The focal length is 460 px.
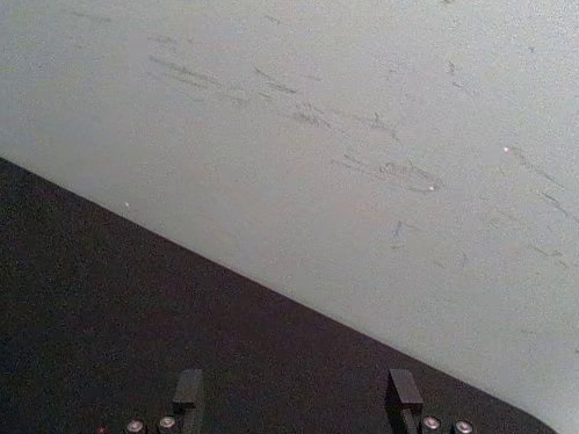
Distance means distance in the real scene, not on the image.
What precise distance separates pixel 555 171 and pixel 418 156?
10.4cm

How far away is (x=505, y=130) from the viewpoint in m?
0.363

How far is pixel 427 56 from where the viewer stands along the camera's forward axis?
1.180 ft

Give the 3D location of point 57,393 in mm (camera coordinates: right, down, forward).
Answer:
(-141, 108, 267)

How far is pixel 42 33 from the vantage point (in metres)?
0.433

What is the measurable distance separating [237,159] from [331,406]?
0.749 ft

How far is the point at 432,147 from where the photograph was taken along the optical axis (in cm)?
38.0

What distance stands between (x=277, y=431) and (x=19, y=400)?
163mm

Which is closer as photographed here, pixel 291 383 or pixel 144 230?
pixel 291 383

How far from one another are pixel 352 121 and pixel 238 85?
0.104 metres

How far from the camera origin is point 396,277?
1.385ft

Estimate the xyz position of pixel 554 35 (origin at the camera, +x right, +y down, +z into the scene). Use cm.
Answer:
(18.8, -12.9, 33.6)

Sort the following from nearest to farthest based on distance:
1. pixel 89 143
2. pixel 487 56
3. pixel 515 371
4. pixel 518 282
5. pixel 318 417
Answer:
1. pixel 318 417
2. pixel 487 56
3. pixel 518 282
4. pixel 515 371
5. pixel 89 143

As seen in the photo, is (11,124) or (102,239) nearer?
(102,239)

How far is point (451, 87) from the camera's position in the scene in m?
0.362

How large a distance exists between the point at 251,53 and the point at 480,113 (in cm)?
19.2

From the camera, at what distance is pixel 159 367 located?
12.19 inches

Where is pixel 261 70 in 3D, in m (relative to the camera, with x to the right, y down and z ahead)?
(-0.024, -0.125, 0.394)

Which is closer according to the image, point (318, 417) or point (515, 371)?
point (318, 417)

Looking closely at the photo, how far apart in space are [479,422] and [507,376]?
0.208 ft

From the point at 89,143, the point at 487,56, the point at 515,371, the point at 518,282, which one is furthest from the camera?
the point at 89,143

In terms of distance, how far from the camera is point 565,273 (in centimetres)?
38.5

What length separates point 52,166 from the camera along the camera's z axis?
1.565 ft
